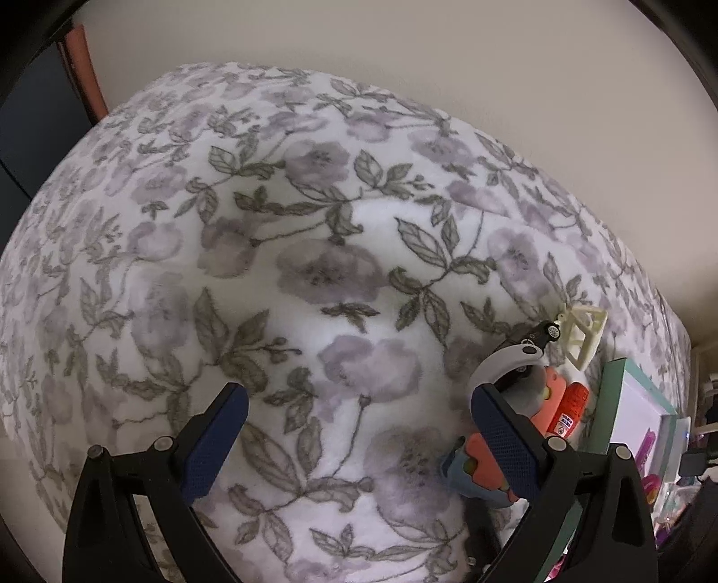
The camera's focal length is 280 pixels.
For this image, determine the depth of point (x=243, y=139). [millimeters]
around 236 mm

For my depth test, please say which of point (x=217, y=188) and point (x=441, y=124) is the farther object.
point (x=441, y=124)

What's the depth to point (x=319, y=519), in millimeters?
around 141 mm

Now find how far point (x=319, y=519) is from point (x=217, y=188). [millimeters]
around 278 mm

